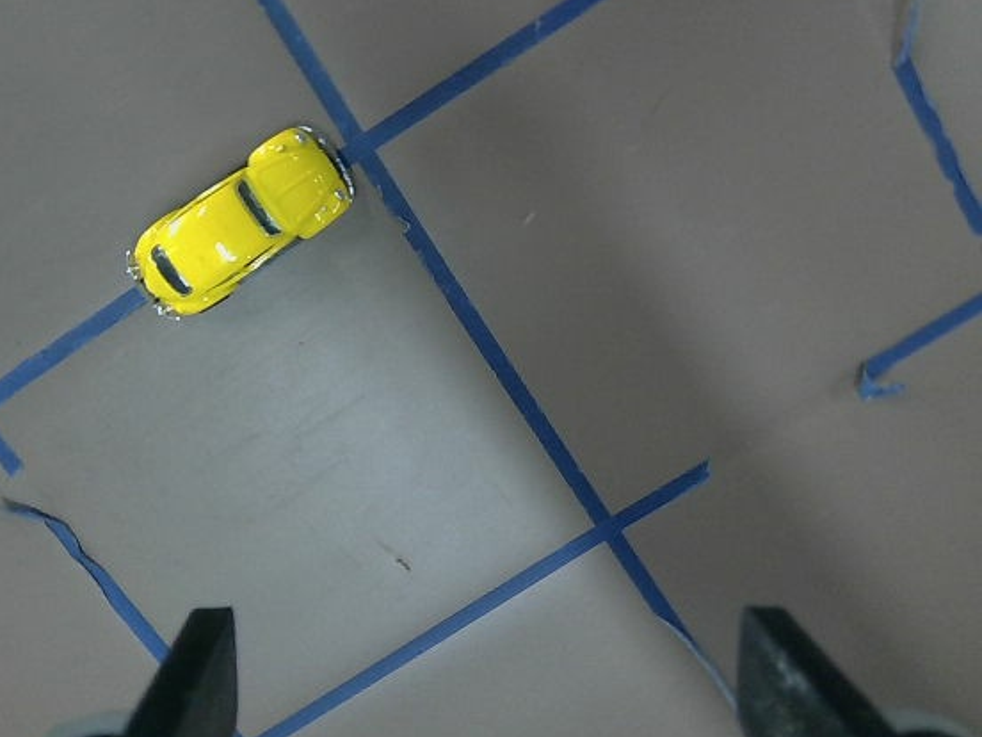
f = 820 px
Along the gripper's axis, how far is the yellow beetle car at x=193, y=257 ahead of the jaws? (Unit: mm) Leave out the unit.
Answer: 203
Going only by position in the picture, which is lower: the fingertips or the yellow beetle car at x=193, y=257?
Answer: the fingertips
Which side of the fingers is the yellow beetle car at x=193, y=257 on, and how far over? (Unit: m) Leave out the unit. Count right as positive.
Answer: -0.111
